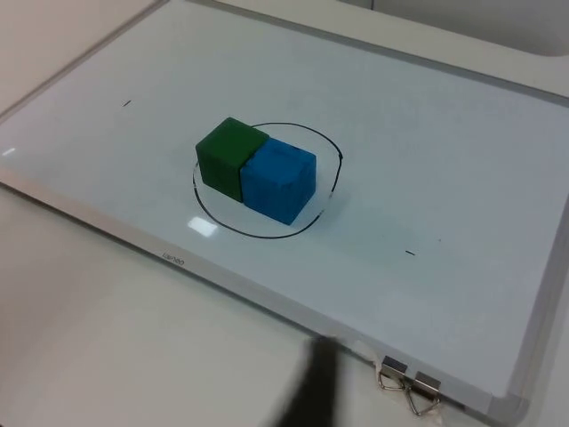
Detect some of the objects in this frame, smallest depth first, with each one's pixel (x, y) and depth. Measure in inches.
blue cube: [278, 181]; 17.9 in
whiteboard: [432, 245]; 18.5 in
green cube: [221, 155]; 18.8 in

